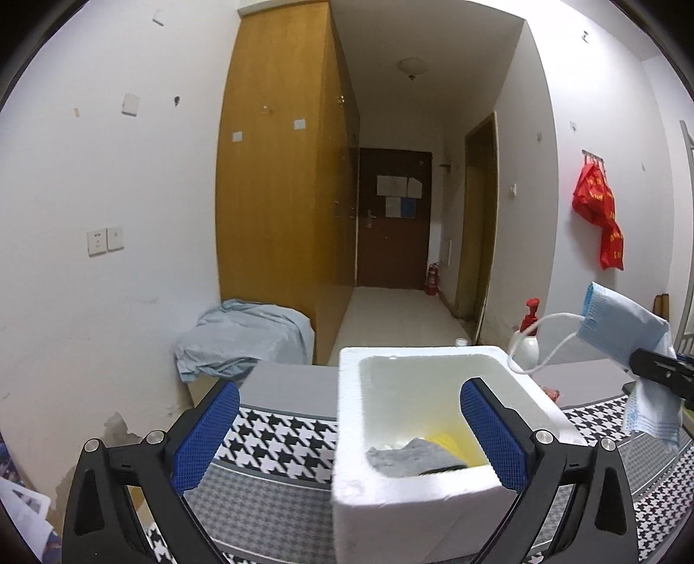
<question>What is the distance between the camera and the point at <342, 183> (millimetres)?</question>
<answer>2112</answer>
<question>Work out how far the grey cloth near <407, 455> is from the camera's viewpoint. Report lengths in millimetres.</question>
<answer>227</answer>
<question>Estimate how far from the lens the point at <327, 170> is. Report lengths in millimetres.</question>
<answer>1487</answer>
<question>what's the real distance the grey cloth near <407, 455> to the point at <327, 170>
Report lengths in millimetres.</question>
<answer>1591</answer>
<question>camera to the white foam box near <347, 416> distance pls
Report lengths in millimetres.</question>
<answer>170</answer>
